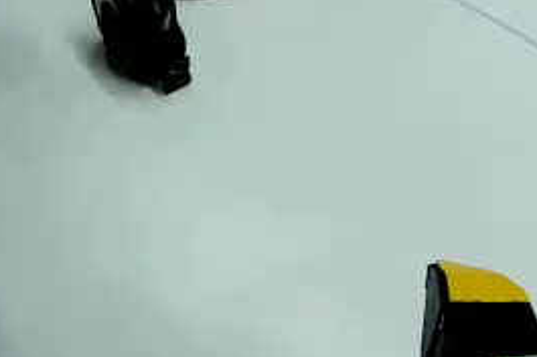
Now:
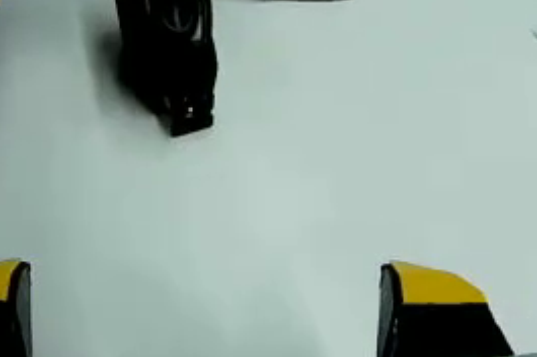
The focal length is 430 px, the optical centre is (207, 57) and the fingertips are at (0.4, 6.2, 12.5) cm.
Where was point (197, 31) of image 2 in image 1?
[166, 20]
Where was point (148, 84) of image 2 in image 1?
[135, 65]
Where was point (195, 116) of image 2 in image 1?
[179, 76]
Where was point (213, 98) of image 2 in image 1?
[187, 61]
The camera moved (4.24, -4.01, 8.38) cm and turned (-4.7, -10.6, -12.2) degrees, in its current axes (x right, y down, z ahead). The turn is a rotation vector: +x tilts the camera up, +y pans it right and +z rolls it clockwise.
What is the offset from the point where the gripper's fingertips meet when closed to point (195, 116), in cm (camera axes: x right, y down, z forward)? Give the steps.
Match in image 1: (179, 76)
Lens distortion: small
Corrected for the turn = (179, 76) rotated by (4.7, 10.6, 12.2) degrees = (259, 43)
Shift in y = 43 - 116 = -73 px
Pixels from centre = 43 - 57 = -14 px
Depth = (focal length * move down - pixels from centre * move ahead) / shift = (430 * (-4.01) - (-14) * 8.38) / (-73) = (-1724.3 - (-117.32)) / (-73) = -1606.98 / (-73) = 22.0 cm
Right of the camera = (x - centre x) * depth / focal length = (195 - 207) * 22.0 / 430 = -0.6 cm
Down from the camera = (y - centre y) * depth / focal length = (116 - 57) * 22.0 / 430 = 3.0 cm
Offset = (right, down, depth) - fingertips = (-0.6, 3.0, 22.0) - (0.4, 6.2, 12.5) = (-1.0, -3.2, 9.5) cm
Between the fingers? no
